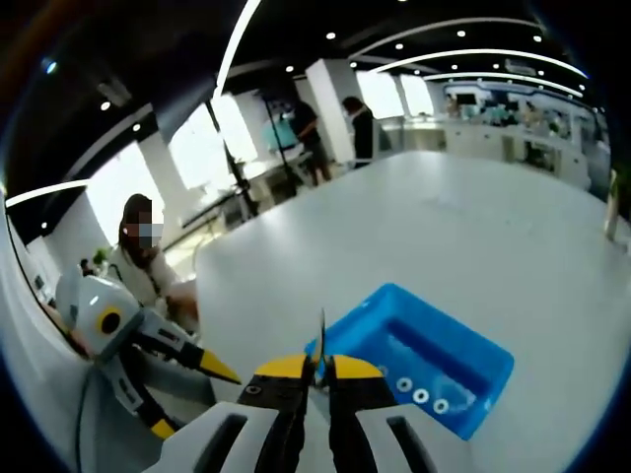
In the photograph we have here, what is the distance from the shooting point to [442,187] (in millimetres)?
512

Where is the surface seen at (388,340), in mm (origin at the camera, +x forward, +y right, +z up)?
(222, 82, -103)

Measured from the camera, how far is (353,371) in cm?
8.6

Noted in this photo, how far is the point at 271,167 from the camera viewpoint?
2.001 m

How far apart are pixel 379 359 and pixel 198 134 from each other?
4.236 meters

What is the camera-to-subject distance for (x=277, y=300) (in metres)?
0.343

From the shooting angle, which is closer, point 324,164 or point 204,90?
point 204,90

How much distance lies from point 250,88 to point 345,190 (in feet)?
12.612

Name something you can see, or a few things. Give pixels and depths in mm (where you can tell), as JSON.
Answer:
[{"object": "white table", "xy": [415, 217], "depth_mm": 428}, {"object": "blue container", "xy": [455, 324], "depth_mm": 159}, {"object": "tweezers", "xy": [321, 341]}]

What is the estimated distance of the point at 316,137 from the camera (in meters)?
2.261

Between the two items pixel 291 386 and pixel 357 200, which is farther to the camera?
pixel 357 200

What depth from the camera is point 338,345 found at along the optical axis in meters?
0.216

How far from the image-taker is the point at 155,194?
9.661ft

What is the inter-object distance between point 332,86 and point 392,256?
12.485ft

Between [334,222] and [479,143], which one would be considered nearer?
[334,222]

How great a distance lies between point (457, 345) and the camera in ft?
0.528

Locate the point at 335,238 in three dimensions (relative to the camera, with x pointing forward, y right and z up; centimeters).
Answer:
(44.8, 3.6, 2.9)

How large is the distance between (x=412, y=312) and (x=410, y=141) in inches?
126.81
